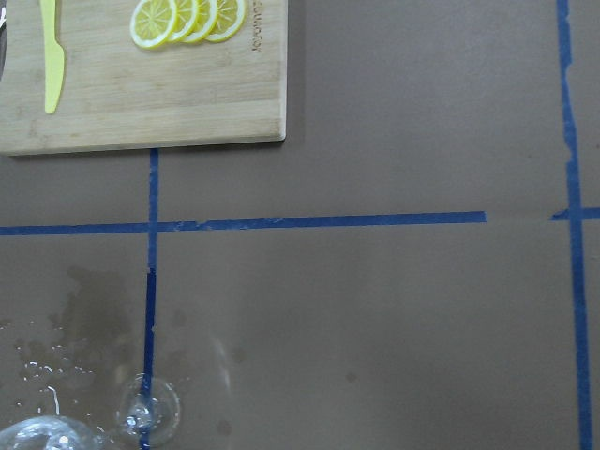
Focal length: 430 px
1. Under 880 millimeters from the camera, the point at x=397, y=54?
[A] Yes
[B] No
A
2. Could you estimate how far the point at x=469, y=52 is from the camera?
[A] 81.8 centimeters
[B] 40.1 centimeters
B
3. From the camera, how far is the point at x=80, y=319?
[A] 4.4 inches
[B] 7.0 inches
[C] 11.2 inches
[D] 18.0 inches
D
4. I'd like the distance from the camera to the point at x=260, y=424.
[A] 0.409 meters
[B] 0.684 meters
A
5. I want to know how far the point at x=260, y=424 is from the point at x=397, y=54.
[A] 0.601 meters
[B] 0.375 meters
B
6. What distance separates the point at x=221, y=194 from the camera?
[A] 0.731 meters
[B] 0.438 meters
B
